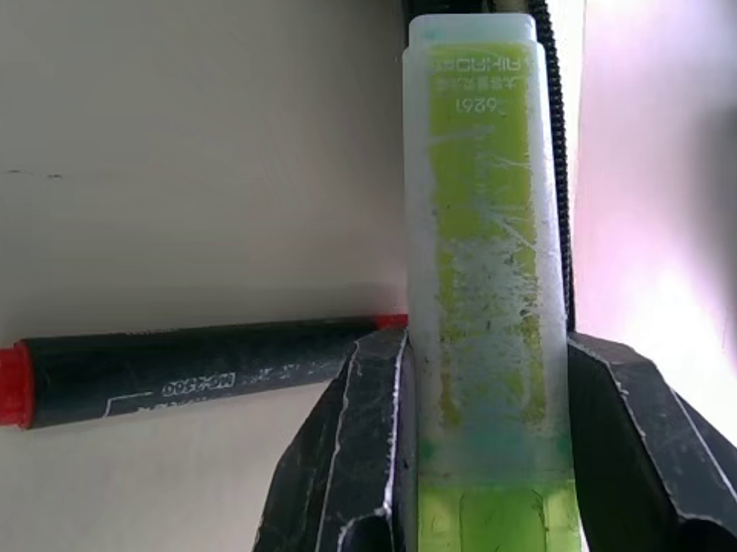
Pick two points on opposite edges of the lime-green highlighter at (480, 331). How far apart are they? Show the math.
Actual size ~ 2.3 cm
Edges: (409, 334), (565, 328)
Size in the image = sqrt((565 - 409)**2 + (334 - 328)**2) = 156 px
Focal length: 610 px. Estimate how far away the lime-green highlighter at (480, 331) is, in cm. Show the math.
Distance from the camera = focal length * actual size / size in the image = 610 * 2.3 / 156 = 9.0 cm
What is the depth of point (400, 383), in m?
0.079
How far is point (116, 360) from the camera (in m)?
0.123
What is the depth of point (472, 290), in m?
0.088
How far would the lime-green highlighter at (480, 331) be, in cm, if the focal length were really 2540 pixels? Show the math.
Distance from the camera = focal length * actual size / size in the image = 2540 * 2.3 / 156 = 37.4 cm
